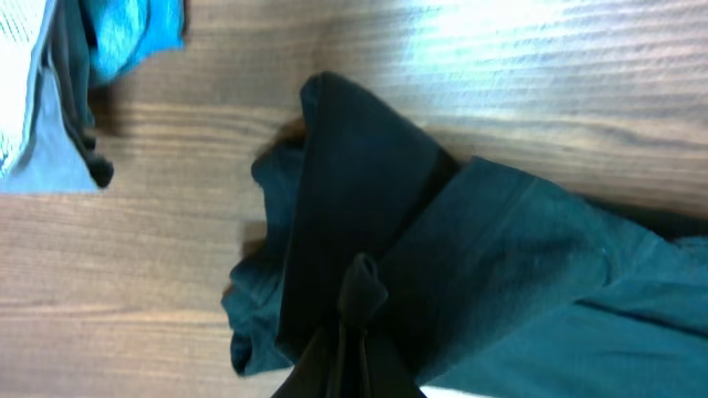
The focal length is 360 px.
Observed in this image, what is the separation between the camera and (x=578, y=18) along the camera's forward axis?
0.582 ft

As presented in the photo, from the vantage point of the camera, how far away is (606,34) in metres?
0.18

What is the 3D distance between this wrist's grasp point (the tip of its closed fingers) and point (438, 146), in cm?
13.9

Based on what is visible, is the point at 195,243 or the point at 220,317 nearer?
the point at 195,243

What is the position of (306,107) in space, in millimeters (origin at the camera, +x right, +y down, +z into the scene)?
(-27, -51, 201)

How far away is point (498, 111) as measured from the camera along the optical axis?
200 mm

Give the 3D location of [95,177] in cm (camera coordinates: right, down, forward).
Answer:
(-13.6, -1.2, 18.7)

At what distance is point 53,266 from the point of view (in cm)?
27.2

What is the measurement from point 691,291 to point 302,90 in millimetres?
272

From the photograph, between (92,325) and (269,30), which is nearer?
(269,30)

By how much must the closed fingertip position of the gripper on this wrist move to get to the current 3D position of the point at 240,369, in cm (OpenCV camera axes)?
(-8.4, 9.3, 17.0)

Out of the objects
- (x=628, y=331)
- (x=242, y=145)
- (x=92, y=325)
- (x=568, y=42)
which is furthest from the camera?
(x=92, y=325)

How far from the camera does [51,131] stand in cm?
15.6

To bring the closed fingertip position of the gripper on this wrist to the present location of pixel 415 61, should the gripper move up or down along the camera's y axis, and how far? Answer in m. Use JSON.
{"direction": "up", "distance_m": 0.108}

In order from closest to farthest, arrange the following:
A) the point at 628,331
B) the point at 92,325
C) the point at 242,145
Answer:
the point at 242,145 < the point at 628,331 < the point at 92,325

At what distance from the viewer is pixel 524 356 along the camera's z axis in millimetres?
264

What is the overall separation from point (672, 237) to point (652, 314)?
5.5 centimetres

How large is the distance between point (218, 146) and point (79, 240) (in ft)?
0.46

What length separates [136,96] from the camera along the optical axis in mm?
210

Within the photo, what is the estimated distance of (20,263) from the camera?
27.3 cm

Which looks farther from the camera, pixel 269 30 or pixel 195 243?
pixel 195 243

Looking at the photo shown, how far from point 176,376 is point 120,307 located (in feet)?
0.27

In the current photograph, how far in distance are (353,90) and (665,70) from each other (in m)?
0.16

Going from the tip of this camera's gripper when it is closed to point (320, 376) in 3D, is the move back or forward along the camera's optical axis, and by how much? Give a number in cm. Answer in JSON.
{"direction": "back", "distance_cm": 3.5}

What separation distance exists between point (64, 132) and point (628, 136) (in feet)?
0.94

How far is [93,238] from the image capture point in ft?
0.84

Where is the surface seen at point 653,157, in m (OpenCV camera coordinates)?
(0.172, -0.024, 0.205)
